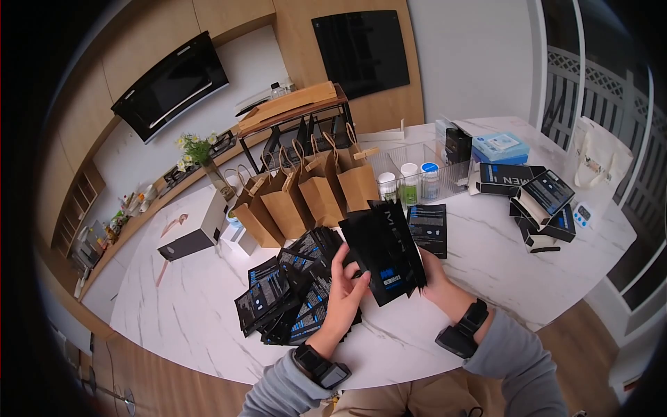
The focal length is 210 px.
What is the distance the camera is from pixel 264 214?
18.60 inches

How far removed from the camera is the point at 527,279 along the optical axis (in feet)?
1.086

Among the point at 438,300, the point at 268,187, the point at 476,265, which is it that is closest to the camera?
the point at 438,300

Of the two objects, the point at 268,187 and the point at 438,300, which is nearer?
the point at 438,300

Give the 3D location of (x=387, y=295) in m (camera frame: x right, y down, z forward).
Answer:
(0.047, 0.123, 0.314)

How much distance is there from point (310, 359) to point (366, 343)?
0.342ft

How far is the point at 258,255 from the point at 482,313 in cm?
52.8

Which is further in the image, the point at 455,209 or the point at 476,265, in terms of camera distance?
the point at 455,209

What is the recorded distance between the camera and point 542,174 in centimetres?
38.9

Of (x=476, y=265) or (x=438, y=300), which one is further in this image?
(x=476, y=265)

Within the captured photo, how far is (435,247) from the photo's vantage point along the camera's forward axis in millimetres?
442

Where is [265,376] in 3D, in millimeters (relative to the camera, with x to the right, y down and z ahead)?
(-153, 268, 255)

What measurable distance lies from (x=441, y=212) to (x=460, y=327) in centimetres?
29.7

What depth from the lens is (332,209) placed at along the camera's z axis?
1.699 feet

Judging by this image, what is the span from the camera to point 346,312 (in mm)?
306

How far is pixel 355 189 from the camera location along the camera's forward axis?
0.470 meters

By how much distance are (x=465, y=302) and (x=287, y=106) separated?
1.991 ft

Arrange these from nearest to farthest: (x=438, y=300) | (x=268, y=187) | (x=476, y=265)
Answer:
1. (x=438, y=300)
2. (x=476, y=265)
3. (x=268, y=187)

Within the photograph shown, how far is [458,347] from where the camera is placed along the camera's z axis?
0.266 meters

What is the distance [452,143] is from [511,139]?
0.317m

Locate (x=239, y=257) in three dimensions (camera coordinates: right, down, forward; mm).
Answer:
(-340, 119, 536)

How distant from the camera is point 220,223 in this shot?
2.166 ft

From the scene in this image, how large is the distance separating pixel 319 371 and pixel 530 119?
1.520 meters
